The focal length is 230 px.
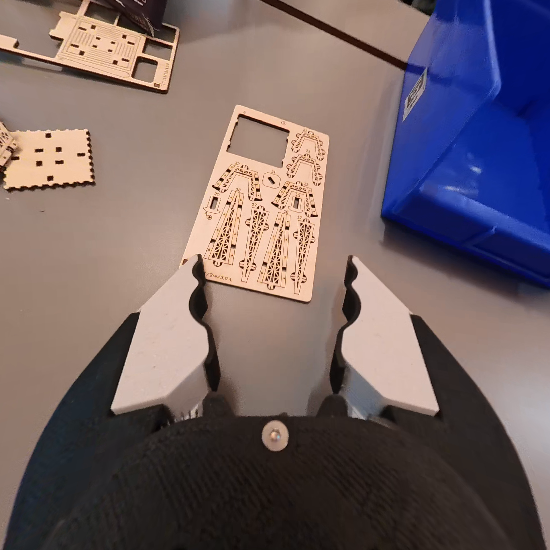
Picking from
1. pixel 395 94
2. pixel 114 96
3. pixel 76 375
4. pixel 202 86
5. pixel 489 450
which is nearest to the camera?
pixel 489 450

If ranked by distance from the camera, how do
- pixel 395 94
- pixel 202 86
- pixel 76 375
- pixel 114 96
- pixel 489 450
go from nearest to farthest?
pixel 489 450 < pixel 76 375 < pixel 114 96 < pixel 202 86 < pixel 395 94

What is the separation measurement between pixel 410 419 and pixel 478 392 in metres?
0.02

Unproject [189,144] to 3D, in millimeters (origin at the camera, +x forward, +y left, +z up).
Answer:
(184, 68, 104)

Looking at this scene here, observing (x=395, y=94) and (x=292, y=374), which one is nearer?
(x=292, y=374)

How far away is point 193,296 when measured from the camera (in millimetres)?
96

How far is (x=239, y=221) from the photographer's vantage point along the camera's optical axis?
169 millimetres

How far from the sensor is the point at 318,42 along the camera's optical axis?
27.1 cm

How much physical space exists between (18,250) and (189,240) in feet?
0.31

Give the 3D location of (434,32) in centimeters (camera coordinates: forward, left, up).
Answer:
(22.8, -15.8, 24.0)

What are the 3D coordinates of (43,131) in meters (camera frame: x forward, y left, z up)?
(0.159, 0.159, 0.099)

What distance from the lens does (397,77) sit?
0.28 meters

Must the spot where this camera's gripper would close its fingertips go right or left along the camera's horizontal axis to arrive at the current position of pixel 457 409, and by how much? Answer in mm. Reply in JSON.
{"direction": "right", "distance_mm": 46}

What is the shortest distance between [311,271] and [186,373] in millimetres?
118

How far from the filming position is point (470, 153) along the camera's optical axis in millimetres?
260

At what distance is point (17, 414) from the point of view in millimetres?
110

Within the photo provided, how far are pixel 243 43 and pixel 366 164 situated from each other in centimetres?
18.2

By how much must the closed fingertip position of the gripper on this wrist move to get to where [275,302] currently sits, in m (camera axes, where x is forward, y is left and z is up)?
(0.004, 0.000, -0.033)

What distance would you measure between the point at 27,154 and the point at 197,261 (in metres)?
0.14

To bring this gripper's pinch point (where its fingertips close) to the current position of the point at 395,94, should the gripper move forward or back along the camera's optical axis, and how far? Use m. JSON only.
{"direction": "forward", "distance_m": 0.117}

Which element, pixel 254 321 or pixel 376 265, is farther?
pixel 376 265

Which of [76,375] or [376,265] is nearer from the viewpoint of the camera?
[76,375]

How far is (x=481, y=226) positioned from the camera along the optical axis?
15.8 cm

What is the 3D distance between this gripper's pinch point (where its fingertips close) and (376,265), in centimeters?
8.7

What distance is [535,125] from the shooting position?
29.9 centimetres

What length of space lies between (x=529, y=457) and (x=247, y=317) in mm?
215

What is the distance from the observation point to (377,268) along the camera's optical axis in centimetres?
18.3
